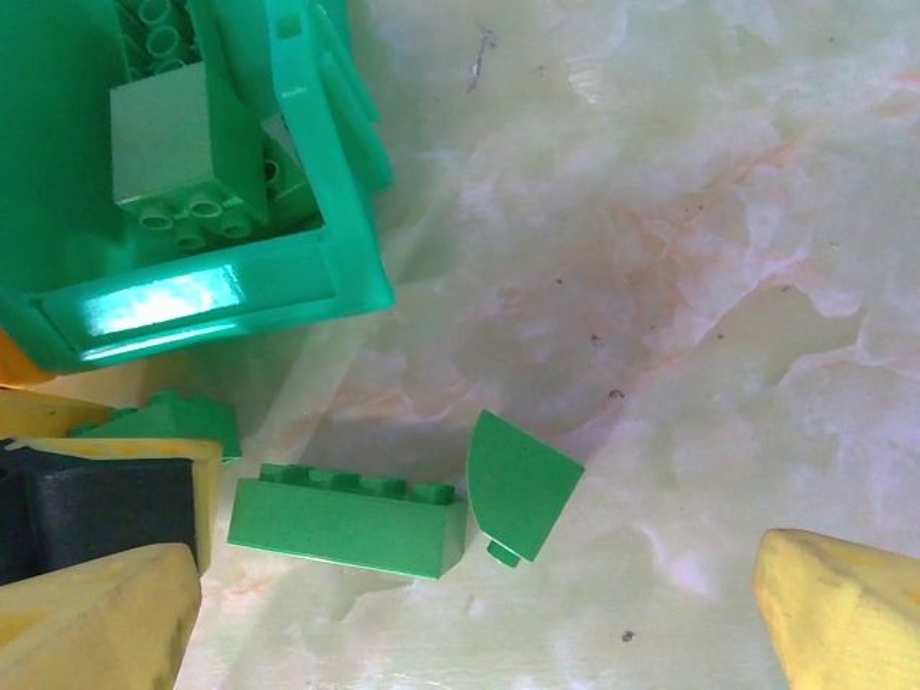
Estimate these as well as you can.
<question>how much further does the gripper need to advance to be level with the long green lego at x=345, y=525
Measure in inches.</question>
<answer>Approx. 2.1 in.</answer>
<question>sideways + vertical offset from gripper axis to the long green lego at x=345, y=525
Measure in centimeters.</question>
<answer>3.5 cm to the left / 3.9 cm down.</answer>
